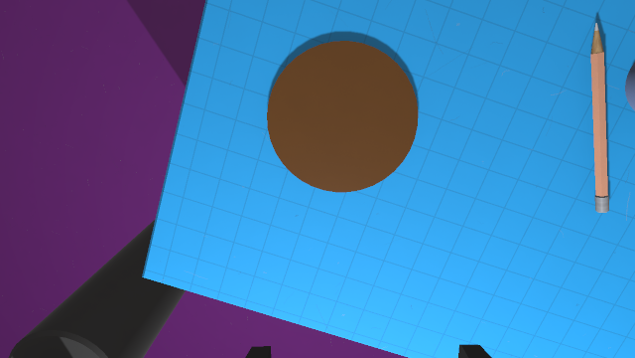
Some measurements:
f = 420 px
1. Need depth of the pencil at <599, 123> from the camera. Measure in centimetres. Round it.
28 centimetres
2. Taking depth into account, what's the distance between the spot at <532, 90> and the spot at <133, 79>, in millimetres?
1024 millimetres
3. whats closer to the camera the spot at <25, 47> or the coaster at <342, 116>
the coaster at <342, 116>
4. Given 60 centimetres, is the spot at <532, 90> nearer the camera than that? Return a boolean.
true
